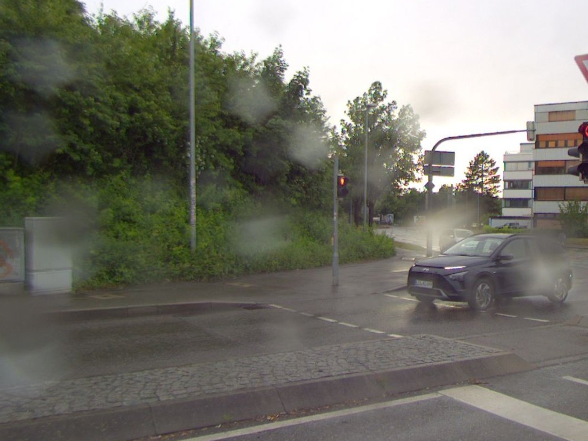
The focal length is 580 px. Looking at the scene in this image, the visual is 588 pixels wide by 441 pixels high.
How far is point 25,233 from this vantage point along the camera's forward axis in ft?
39.4

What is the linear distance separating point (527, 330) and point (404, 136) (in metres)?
39.6

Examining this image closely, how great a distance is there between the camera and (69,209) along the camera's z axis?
14.9 meters

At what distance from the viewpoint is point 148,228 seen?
15292mm

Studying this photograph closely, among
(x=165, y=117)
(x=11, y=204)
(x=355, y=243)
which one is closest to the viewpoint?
(x=11, y=204)

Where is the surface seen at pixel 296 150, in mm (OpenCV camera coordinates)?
(199, -2780, 24361)

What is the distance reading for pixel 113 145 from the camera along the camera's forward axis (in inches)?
719

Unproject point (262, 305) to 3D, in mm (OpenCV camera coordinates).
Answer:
(-558, 1526, 11067)

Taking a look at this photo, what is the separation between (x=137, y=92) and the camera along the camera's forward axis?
18263 mm

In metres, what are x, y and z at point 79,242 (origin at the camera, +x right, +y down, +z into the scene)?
(-4.57, 0.46, 13.49)

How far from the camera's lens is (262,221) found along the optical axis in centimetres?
2085

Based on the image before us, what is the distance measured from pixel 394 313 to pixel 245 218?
10248 millimetres

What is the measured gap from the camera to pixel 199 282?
15.8 meters

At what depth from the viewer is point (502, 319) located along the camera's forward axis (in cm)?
908

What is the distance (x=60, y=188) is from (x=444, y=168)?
744 inches

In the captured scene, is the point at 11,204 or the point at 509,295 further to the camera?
the point at 11,204

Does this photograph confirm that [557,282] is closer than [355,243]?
Yes

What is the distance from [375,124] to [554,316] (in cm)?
4028

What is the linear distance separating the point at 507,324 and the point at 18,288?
9.03 m

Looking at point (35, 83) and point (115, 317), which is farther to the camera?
point (35, 83)

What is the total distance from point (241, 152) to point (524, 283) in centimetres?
1380

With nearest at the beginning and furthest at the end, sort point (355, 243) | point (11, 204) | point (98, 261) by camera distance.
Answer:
point (98, 261) → point (11, 204) → point (355, 243)

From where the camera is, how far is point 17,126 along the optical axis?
15251 millimetres
